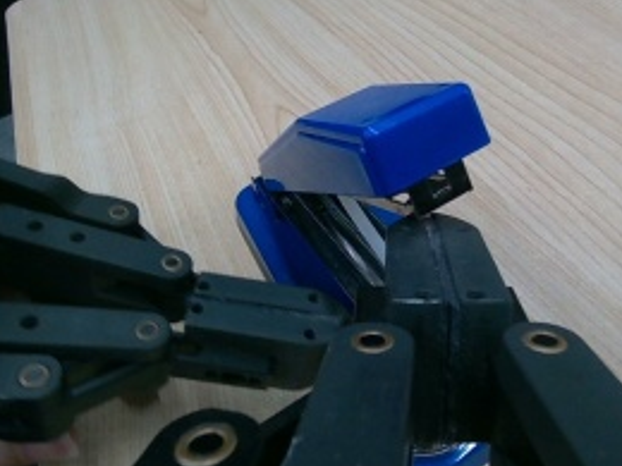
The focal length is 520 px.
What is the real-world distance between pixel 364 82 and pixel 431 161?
201 millimetres

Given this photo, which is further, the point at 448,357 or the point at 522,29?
the point at 522,29

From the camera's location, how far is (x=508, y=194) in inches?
7.81

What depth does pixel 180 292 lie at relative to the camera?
13.3 cm

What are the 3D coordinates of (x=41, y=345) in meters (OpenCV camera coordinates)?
(-0.054, 0.023, 0.115)

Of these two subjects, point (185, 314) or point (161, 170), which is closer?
point (185, 314)

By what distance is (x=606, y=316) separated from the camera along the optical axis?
154 mm

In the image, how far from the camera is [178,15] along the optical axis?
0.373m

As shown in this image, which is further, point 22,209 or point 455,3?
point 455,3

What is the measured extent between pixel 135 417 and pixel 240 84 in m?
0.186

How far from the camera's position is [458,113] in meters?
0.081

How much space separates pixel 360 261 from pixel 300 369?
38 mm

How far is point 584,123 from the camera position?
21.6 cm

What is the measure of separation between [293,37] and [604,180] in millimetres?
207

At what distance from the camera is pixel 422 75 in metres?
0.267

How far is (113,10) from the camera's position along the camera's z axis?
0.398 meters

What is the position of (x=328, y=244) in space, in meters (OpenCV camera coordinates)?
(0.006, 0.004, 0.161)
